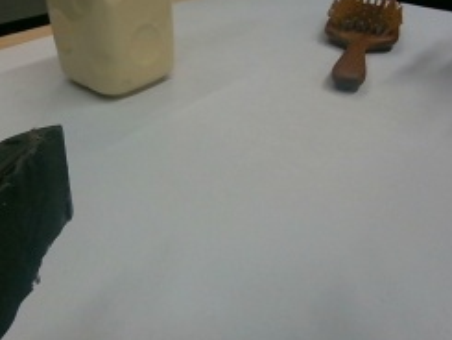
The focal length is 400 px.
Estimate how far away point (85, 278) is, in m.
0.188
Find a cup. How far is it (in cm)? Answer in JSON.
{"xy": [107, 13], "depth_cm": 29.4}
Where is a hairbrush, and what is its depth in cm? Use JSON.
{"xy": [358, 30], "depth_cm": 44.2}
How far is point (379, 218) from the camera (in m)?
0.227
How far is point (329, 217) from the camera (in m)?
0.227
